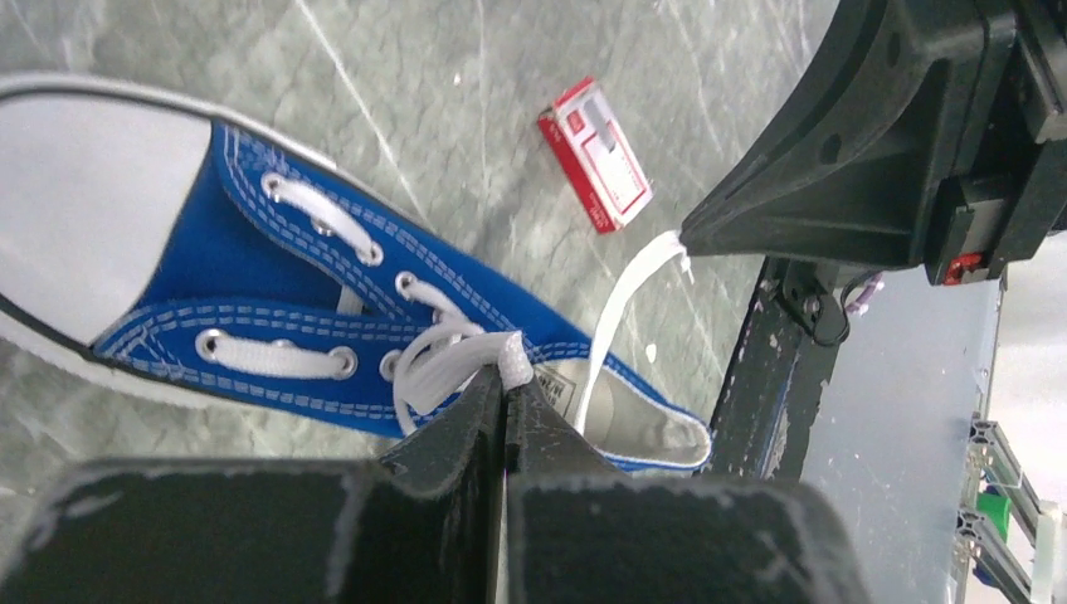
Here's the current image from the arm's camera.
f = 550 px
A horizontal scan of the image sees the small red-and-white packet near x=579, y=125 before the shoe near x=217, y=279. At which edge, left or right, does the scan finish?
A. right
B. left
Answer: B
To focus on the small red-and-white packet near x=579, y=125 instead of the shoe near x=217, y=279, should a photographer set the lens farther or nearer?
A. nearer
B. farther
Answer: B
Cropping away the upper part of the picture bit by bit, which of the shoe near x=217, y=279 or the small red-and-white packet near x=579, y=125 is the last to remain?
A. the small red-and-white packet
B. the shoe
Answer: B
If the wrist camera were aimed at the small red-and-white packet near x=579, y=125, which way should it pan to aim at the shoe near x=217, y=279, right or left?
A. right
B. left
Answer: B
